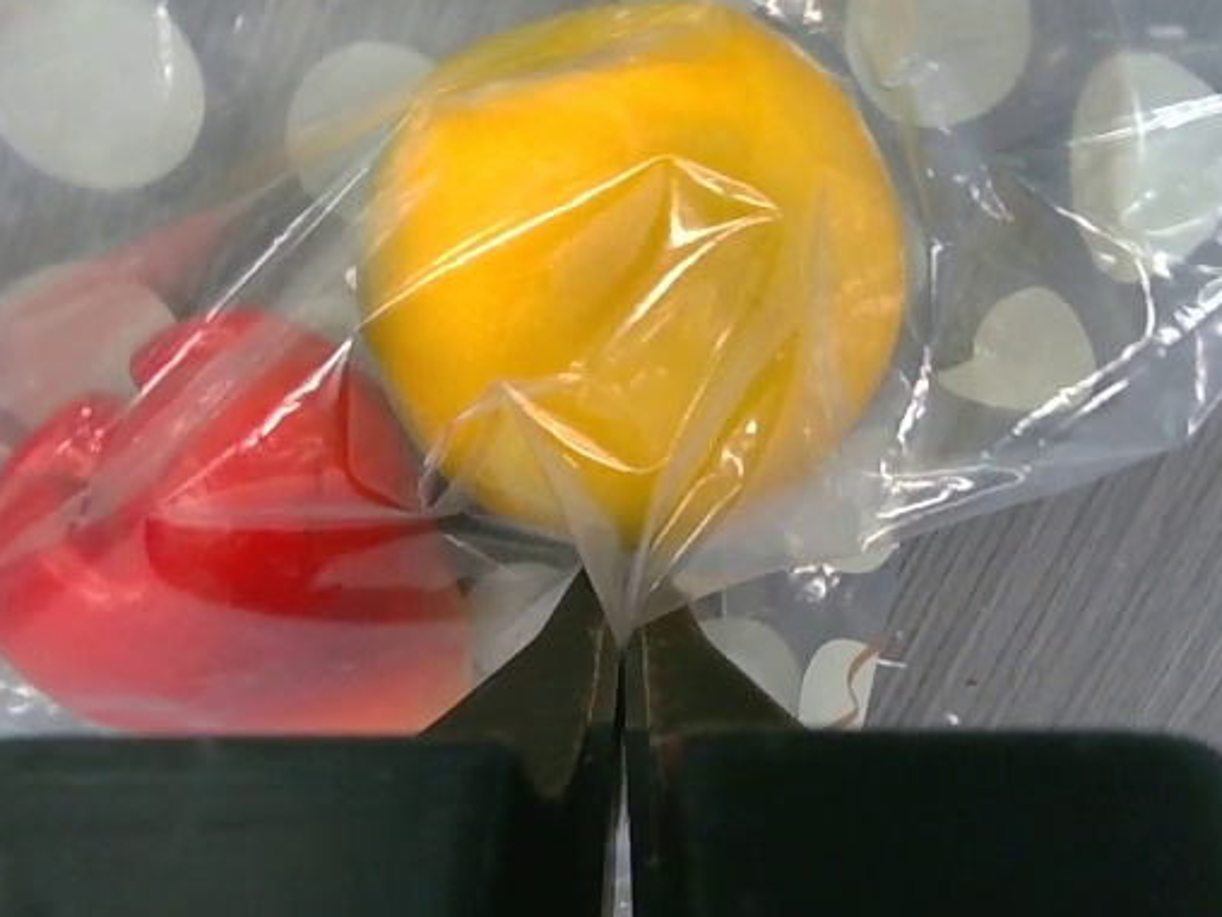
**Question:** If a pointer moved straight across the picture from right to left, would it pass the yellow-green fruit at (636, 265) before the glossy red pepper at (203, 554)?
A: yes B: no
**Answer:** A

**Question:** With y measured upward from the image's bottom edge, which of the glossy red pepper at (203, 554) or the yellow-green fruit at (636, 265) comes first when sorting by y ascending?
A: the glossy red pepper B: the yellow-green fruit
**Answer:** A

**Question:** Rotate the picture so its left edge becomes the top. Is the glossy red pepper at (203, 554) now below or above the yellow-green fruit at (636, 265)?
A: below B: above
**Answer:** B

